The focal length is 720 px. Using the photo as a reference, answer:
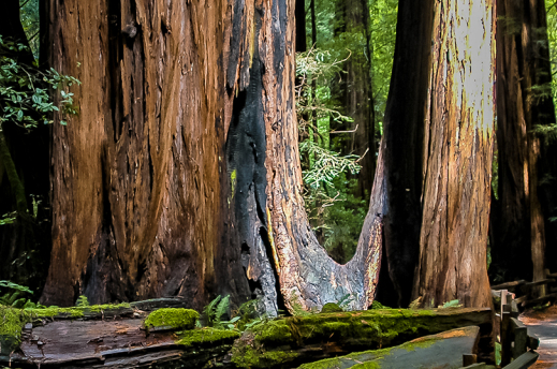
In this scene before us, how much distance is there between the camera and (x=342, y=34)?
53.7 ft

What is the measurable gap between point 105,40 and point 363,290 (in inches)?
171

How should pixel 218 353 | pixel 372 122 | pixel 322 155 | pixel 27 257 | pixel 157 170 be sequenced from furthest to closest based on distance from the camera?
1. pixel 372 122
2. pixel 322 155
3. pixel 27 257
4. pixel 157 170
5. pixel 218 353

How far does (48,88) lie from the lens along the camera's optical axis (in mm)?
8205

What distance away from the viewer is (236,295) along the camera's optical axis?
7.02 m

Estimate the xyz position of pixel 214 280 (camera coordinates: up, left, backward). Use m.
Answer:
(-0.96, 0.64, -7.10)

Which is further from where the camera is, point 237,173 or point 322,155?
point 322,155

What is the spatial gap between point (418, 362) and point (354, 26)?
1127 centimetres

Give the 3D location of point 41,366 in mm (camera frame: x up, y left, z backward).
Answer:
(-1287, 1676, -5014)

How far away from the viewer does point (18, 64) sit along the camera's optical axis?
26.0 ft

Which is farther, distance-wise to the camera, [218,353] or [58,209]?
[58,209]

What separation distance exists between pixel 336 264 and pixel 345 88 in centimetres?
910

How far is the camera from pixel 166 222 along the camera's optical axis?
715 cm

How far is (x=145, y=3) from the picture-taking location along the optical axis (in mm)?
7630

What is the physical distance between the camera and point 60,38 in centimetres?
851

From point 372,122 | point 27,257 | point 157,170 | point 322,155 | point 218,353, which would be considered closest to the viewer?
point 218,353

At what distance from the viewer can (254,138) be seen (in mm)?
7514

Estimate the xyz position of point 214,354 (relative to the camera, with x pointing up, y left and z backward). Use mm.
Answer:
(-1376, 520, -5729)

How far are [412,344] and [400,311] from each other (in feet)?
1.50

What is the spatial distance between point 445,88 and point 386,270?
7.70ft

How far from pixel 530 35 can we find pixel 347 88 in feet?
26.3

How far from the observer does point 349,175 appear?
19.0 metres

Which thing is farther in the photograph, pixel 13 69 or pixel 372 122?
pixel 372 122
